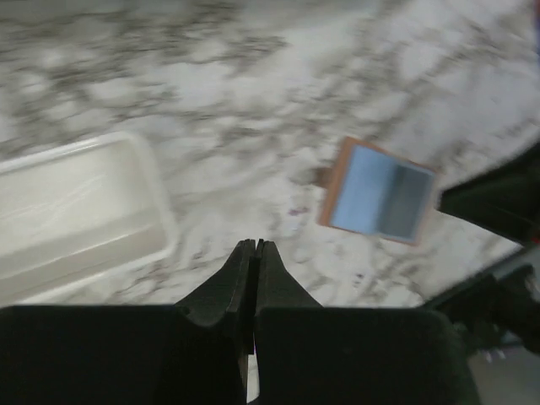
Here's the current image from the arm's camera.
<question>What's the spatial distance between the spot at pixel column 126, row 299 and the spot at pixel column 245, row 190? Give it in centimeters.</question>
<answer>15.4 cm</answer>
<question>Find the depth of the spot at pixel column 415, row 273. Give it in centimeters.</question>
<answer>47.0 cm</answer>
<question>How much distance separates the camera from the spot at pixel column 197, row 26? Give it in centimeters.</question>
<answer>28.5 cm</answer>
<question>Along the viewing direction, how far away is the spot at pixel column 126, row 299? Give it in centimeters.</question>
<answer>31.1 cm</answer>
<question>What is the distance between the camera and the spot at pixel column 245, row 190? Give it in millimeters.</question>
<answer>336 mm</answer>
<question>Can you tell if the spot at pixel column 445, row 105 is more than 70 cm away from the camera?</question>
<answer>no</answer>
